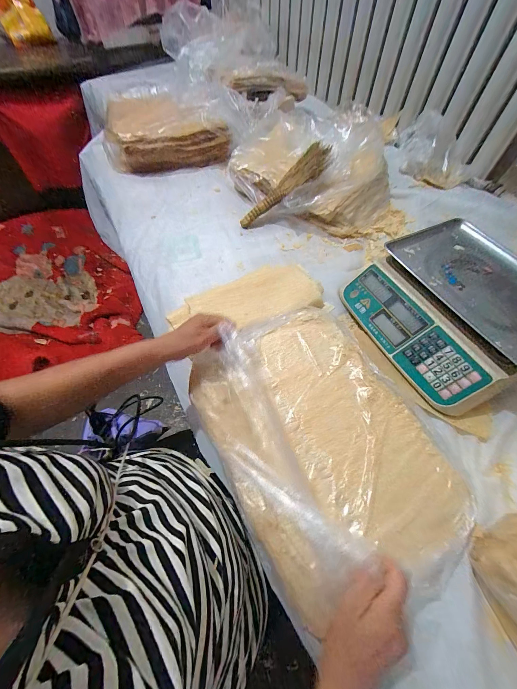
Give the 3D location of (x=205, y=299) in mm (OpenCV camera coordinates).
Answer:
(-112, -94, 557)

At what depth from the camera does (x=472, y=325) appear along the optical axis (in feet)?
1.54

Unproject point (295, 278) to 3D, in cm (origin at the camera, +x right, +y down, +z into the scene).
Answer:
(8.5, -15.3, 61.6)

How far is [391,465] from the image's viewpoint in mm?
399

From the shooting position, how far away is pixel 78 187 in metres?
1.65

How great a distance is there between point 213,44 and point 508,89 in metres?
1.03

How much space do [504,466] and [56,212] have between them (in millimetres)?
2228

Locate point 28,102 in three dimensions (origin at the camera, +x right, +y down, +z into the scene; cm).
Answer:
(-118.7, -125.0, 137.1)

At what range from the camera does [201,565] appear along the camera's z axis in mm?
305

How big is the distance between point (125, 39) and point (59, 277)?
1465 mm

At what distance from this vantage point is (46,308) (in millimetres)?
1327

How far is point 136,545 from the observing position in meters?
0.24

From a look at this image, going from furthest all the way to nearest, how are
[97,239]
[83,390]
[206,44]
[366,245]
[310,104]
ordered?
[97,239] > [310,104] > [206,44] > [366,245] > [83,390]

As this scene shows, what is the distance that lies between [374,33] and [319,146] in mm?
764

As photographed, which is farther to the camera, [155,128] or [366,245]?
[155,128]

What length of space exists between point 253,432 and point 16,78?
84.67 inches

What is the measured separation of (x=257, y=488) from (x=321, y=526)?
97 millimetres

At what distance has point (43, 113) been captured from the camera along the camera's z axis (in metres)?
1.43

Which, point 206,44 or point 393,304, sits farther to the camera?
point 206,44

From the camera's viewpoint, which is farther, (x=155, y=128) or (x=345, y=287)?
(x=155, y=128)

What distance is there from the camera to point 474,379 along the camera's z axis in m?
0.45

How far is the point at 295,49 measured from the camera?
4.240ft

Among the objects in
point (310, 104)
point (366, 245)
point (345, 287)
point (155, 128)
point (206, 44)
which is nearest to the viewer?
point (345, 287)
